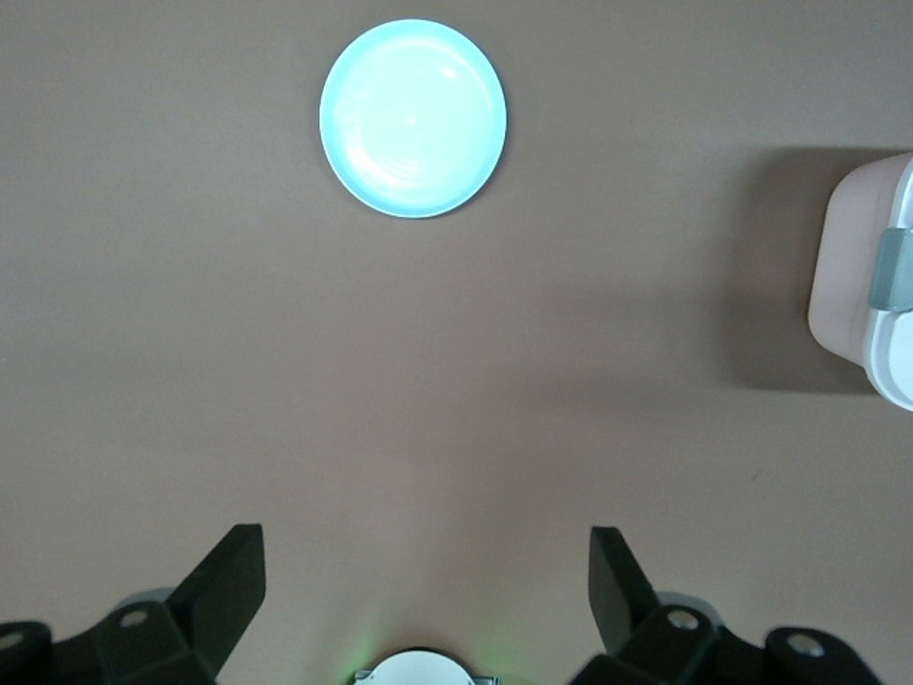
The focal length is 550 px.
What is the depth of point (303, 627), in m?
0.701
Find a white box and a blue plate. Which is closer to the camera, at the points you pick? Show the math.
White box: pixel (863, 284), depth: about 47.9 cm
Blue plate: pixel (414, 119), depth: about 55.5 cm
Depths: 47.9 < 55.5
Answer: white box
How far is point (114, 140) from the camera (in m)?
0.573
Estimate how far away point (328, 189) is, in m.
0.578
